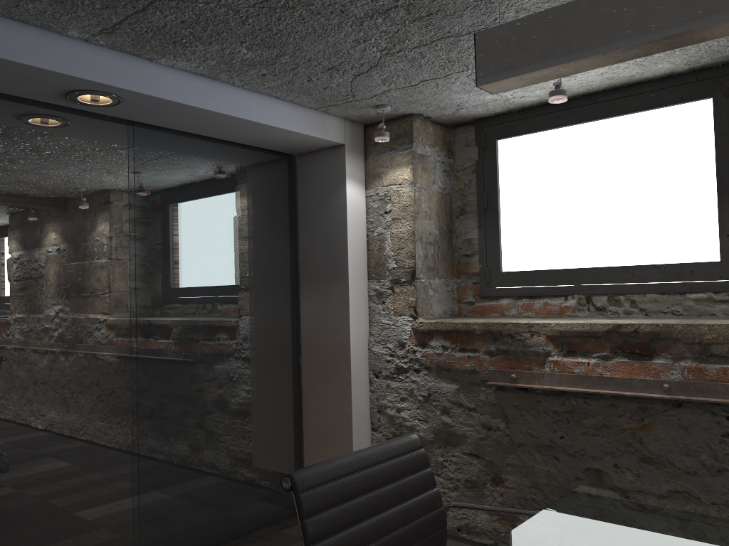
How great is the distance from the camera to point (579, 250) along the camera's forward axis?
10.2ft

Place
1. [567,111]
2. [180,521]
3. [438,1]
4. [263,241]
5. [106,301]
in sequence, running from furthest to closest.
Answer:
[263,241], [567,111], [180,521], [106,301], [438,1]

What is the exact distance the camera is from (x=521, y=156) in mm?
3298

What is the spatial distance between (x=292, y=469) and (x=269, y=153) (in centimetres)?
174

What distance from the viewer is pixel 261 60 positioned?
8.20 ft

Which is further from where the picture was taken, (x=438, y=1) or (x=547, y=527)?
(x=438, y=1)

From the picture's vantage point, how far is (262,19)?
84.1 inches

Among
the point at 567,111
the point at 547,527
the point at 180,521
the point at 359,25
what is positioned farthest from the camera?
the point at 567,111

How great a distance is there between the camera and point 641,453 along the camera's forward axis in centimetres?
252

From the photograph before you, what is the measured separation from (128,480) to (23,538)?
453mm

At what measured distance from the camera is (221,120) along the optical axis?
2844 millimetres

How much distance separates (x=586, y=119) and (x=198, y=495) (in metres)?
2.59

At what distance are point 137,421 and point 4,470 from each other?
21.4 inches

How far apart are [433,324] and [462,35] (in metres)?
1.40

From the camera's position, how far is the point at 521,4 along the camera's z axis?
6.81ft

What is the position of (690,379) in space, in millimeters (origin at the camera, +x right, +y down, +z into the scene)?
(1233, 405, 2389)

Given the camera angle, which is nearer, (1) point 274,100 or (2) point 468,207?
(1) point 274,100

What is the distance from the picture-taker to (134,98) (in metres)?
2.50

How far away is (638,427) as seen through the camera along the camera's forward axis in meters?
2.53

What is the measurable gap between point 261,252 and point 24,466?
1.48 meters

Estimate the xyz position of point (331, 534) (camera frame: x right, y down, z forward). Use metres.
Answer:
(-0.07, 0.55, 1.33)

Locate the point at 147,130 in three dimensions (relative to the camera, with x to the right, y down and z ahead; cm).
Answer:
(-99, -65, 288)

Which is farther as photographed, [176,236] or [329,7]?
[176,236]
